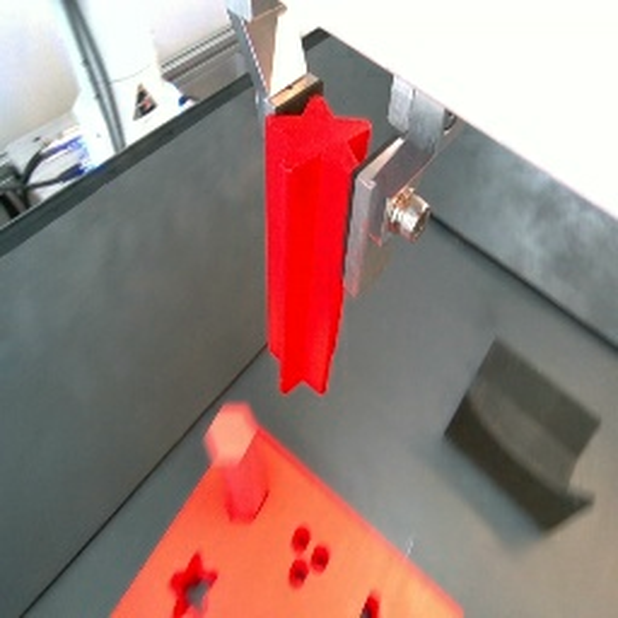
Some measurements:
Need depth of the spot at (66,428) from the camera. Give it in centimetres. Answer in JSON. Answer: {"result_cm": 35.3}
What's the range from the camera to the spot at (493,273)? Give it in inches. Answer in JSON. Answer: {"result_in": 21.2}
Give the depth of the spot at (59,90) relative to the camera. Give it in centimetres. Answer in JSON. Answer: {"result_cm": 77.2}
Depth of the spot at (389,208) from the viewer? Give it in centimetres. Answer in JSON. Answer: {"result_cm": 10.6}
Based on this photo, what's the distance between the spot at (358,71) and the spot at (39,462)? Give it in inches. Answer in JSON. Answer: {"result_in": 20.9}
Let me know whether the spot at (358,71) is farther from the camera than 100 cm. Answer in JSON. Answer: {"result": false}
